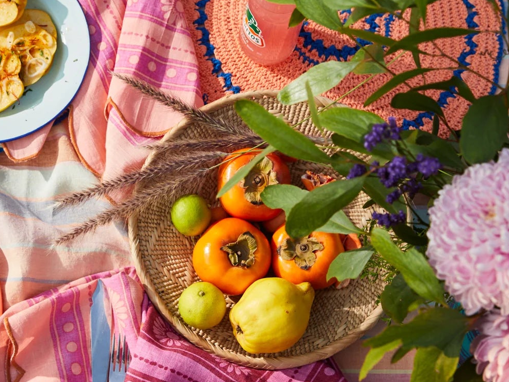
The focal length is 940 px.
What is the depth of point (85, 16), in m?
1.125
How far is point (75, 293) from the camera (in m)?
1.036
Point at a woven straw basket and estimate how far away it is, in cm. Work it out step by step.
Position in the image: (179, 273)
Edge pixels: (156, 157), (335, 352)
Size in the image = sqrt((335 - 156)^2 + (352 - 157)^2) = 265 px
Physical size: about 28.8 cm
Depth = focal length * physical size / size in the image = 940 * 28.8 / 265 = 102.2 cm
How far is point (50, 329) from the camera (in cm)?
102.3
